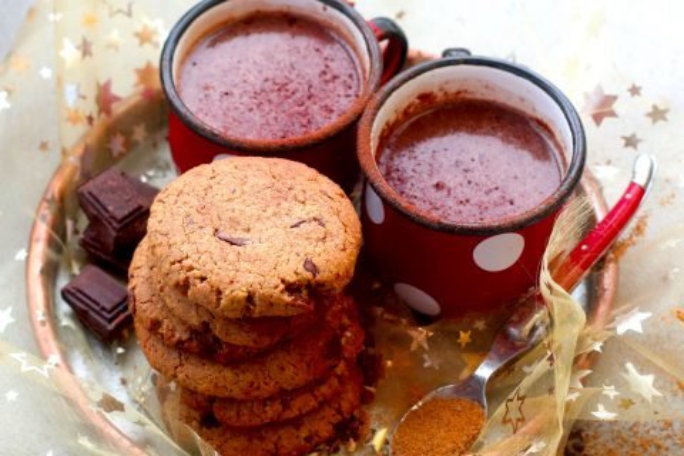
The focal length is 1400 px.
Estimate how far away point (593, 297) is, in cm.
53.1
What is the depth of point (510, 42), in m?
0.62
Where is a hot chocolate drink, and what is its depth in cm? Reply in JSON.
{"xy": [470, 161], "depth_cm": 51.6}
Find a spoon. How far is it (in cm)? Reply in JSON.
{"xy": [533, 308], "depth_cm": 52.3}
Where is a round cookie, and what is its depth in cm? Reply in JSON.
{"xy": [265, 365], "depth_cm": 47.0}
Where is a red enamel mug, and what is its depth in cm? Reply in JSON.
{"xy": [452, 247], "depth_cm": 48.9}
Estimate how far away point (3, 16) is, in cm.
60.7
